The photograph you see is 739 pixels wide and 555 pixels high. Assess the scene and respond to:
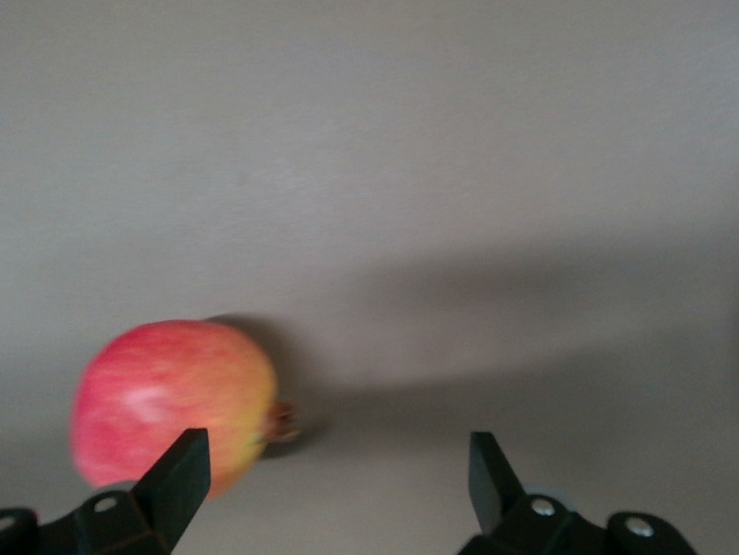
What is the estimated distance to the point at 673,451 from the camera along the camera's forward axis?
21.5 cm

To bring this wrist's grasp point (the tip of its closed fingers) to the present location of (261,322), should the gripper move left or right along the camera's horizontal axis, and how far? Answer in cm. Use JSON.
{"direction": "left", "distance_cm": 4.5}

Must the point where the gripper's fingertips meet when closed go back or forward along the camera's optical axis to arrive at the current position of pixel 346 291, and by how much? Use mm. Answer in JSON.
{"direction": "forward", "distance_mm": 56}

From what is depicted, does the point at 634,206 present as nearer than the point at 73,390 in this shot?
Yes

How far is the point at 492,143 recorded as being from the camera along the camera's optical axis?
0.680 ft

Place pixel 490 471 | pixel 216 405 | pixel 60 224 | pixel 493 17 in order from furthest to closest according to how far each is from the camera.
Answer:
pixel 60 224 → pixel 493 17 → pixel 216 405 → pixel 490 471

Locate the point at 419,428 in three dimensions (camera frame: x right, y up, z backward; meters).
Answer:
(0.024, -0.075, -0.224)

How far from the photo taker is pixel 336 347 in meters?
0.22

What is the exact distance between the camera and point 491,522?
0.389 ft

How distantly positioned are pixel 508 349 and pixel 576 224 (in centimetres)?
6.7

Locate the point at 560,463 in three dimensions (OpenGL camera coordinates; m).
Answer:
(0.094, -0.091, -0.221)

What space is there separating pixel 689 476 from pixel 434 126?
21.0 cm

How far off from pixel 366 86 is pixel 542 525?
187 mm

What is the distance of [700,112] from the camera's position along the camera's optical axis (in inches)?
7.82

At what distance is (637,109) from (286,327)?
0.19m

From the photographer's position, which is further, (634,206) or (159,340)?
(634,206)

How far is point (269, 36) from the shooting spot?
0.689 ft

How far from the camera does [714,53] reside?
19.6 centimetres

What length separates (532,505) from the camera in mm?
104

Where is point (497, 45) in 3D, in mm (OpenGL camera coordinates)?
(57, 107, -203)

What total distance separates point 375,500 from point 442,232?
14.1 centimetres

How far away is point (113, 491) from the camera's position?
0.373 ft

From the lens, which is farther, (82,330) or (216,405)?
(82,330)

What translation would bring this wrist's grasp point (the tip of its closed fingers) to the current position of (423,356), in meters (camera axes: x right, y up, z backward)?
(0.036, 0.022, -0.057)

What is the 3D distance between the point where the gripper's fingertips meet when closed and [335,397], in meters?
0.06

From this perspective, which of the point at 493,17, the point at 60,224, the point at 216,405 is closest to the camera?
the point at 216,405

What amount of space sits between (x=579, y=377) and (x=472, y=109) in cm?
13.7
